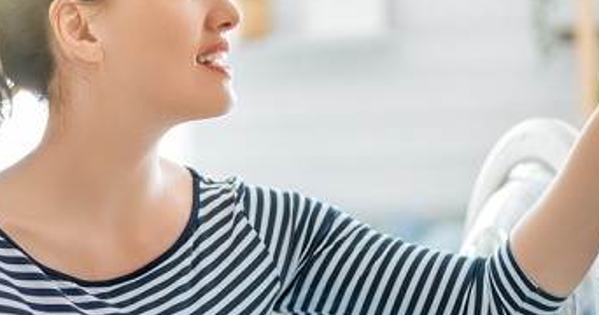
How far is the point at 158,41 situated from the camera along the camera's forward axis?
1325 millimetres

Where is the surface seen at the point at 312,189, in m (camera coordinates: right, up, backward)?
(0.04, -0.10, -4.19)

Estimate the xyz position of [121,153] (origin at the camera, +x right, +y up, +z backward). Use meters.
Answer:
(-0.18, 0.00, -1.36)

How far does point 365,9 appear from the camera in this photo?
13.4 ft

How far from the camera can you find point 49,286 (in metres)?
1.26

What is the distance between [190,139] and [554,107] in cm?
116

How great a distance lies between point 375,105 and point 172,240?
2.80 meters

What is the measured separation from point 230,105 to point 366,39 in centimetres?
274

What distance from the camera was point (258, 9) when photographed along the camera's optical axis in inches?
161

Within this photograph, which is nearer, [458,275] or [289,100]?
[458,275]

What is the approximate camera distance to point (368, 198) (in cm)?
415

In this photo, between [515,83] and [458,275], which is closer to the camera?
[458,275]

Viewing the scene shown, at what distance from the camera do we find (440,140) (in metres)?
4.09

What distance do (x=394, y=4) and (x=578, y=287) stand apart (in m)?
2.76

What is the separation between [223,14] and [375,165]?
9.21ft

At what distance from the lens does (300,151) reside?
419 centimetres

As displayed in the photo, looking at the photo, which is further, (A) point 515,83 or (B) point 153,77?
(A) point 515,83

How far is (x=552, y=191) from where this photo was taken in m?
1.29

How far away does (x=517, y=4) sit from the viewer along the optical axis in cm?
405

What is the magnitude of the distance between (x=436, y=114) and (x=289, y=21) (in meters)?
0.56

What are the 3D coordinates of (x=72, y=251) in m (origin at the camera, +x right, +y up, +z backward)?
(-0.23, -0.09, -1.32)
